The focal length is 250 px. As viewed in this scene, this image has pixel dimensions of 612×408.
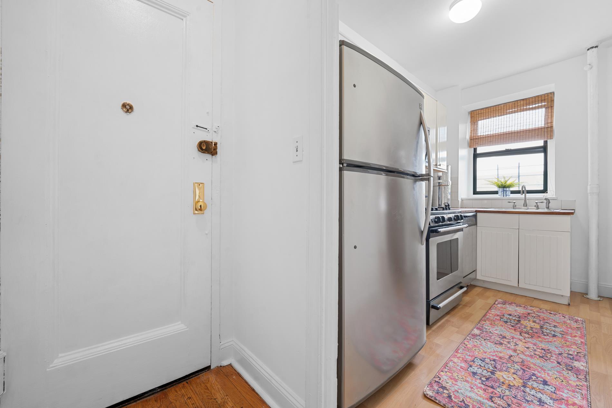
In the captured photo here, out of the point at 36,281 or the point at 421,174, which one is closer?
the point at 36,281

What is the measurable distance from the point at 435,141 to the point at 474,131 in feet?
3.72

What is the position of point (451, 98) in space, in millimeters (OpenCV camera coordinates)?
(2064, -1496, 3596)

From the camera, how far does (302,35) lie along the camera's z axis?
108 centimetres

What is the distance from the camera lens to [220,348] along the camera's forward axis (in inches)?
57.8

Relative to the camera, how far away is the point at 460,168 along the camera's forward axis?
11.7 feet

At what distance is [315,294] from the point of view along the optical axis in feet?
3.30

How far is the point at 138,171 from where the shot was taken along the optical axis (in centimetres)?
122

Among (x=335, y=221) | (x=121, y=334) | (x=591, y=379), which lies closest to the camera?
(x=335, y=221)

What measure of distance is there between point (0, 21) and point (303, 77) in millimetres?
1142

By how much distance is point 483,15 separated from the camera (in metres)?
2.19

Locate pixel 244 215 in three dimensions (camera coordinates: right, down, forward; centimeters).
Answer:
(-34, 7, 142)

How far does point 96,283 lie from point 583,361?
2747mm

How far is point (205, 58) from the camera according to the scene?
141cm

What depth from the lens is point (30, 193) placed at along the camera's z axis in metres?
1.00

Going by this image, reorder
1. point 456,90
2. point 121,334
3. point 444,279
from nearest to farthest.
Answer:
1. point 121,334
2. point 444,279
3. point 456,90

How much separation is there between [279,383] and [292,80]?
1378 millimetres

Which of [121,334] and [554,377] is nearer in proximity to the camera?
[121,334]

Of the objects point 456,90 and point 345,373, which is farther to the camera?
point 456,90

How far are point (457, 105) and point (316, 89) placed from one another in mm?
3408

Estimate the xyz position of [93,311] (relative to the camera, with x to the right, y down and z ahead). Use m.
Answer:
(-0.95, 0.48, 1.13)

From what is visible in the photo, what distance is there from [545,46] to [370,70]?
2.83 m

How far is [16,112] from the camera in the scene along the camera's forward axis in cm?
97
